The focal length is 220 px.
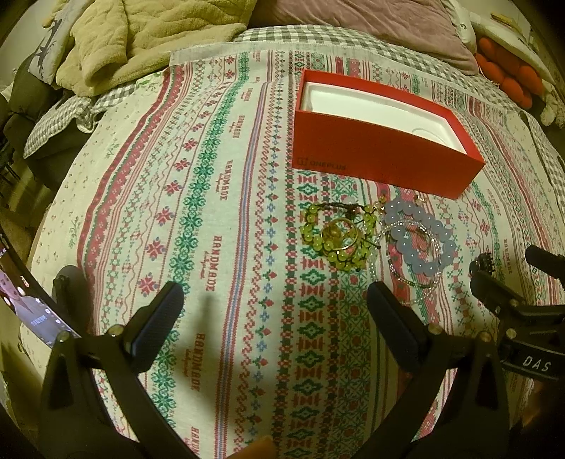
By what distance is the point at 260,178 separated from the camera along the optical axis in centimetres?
17.2

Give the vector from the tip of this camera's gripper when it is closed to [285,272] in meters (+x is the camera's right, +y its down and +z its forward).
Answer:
(0.008, -0.003, 0.008)

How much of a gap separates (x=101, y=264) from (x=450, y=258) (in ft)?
1.02

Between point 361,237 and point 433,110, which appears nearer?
point 361,237

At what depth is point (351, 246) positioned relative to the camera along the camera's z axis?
0.14m

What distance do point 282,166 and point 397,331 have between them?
149 mm

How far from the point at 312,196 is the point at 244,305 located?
3.70 inches

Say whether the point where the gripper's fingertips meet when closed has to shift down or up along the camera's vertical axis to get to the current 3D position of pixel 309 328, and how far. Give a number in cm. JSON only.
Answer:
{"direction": "down", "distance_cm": 2.8}

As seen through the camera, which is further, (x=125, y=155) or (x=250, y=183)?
(x=125, y=155)

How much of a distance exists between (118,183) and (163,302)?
0.19m

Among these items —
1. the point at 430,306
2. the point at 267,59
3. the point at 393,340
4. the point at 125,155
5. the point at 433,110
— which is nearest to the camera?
the point at 393,340

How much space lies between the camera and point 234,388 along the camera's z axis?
0.10 metres

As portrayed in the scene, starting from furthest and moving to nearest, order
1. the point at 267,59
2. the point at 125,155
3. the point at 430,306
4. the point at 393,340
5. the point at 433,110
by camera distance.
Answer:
the point at 267,59
the point at 125,155
the point at 433,110
the point at 430,306
the point at 393,340

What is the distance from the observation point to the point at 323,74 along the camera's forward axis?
17.6cm

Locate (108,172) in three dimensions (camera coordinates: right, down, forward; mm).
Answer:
(-209, -64, 210)

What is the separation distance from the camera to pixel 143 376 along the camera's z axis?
0.330 feet

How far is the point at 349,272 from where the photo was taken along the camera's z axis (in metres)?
0.14

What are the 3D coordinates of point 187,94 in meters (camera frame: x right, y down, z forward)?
(-0.142, -0.211, 0.292)

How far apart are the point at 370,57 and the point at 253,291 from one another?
1.313 ft

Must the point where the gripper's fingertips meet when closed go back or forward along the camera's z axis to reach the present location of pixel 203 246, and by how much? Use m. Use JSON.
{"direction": "forward", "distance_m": 0.020}

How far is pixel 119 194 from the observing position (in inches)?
7.67

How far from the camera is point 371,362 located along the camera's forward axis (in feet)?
0.34

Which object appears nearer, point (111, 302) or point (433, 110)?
point (111, 302)

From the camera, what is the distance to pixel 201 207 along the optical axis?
0.537ft

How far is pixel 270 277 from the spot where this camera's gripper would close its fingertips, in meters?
0.007

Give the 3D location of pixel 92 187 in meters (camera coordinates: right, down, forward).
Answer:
(-0.229, -0.045, 0.202)

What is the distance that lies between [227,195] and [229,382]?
134 millimetres
